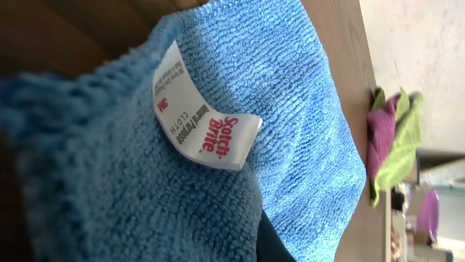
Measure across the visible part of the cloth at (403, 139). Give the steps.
Real span ≈ 23.6 cm
Endpoints: (388, 189), (418, 93)
Span in the image = √((418 - 388)² + (189 - 93)²) = 101 px
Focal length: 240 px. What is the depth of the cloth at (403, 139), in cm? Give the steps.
Distance = focal length · real span / span in the image = 240 · 23.6 / 101 = 56.1 cm
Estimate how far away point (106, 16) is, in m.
0.062
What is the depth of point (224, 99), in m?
0.100
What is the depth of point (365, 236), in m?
0.472
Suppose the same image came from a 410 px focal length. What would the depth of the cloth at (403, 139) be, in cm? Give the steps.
Distance = focal length · real span / span in the image = 410 · 23.6 / 101 = 95.8 cm
